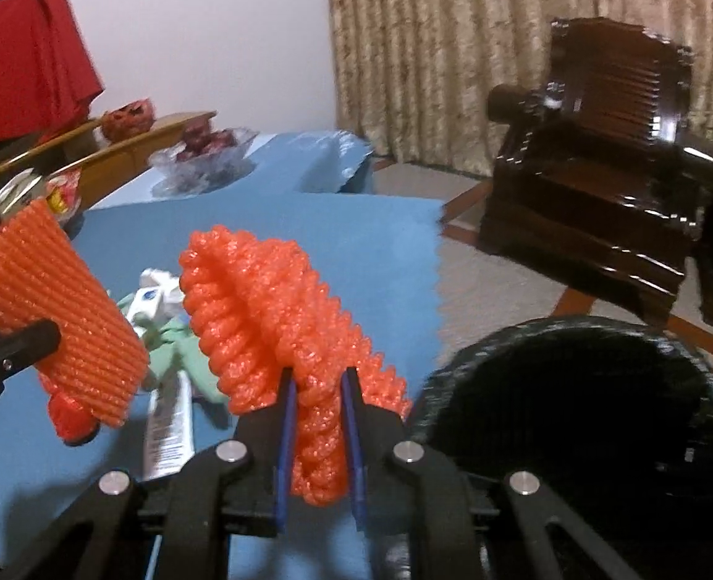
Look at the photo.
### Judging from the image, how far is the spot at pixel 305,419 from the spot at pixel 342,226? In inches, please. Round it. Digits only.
18

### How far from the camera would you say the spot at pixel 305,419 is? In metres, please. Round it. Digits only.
0.11

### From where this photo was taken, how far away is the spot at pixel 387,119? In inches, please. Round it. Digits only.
92

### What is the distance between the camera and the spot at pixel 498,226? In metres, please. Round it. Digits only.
1.33

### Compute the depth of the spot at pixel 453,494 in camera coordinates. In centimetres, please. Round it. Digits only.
6

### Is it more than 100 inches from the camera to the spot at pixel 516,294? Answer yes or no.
no

